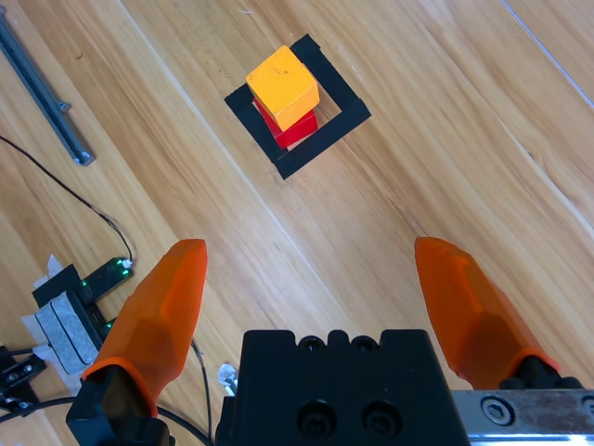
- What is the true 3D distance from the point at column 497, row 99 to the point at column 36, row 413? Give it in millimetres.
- It comes to 546 mm.
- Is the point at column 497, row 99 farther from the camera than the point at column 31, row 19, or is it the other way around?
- I think the point at column 31, row 19.
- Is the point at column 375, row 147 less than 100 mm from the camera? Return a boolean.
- false
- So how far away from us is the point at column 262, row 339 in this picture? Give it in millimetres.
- The camera is 80 mm from the point at column 262, row 339.
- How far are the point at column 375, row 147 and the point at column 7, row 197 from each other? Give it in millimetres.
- Somewhere around 386 mm.
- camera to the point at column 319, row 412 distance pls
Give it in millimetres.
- 68 mm, roughly.
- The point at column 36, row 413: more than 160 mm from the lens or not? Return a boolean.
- true
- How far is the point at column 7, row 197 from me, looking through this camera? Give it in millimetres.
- 384 mm or so.
